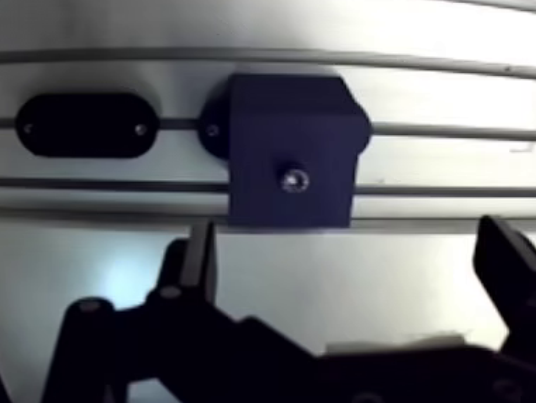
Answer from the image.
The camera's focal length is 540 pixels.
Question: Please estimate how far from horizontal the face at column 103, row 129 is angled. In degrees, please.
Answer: 22 degrees

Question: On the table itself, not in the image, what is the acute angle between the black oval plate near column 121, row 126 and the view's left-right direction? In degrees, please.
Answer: 4 degrees

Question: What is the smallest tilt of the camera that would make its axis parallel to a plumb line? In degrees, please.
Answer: 29 degrees

